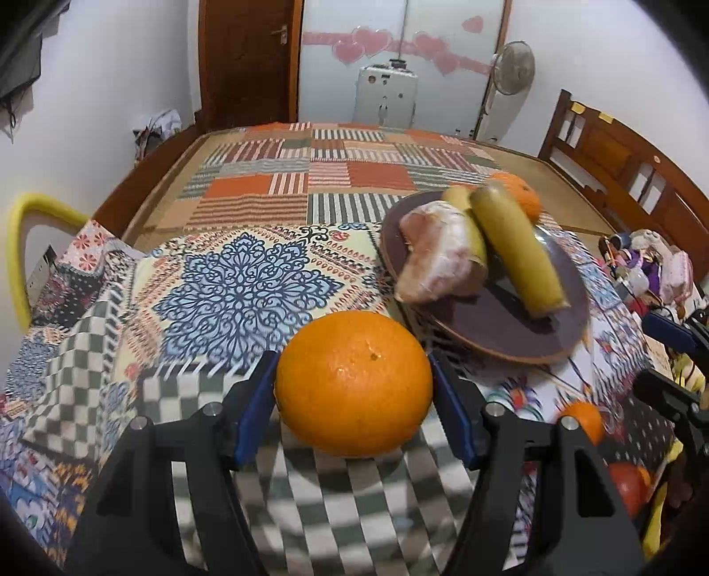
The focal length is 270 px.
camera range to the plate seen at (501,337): 16 cm
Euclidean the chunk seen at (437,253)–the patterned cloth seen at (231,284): 14 cm
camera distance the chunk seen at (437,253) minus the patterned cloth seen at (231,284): -5 cm
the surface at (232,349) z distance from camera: 15 cm
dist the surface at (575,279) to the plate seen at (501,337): 12 cm
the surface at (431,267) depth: 14 cm
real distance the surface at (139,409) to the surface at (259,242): 16 cm
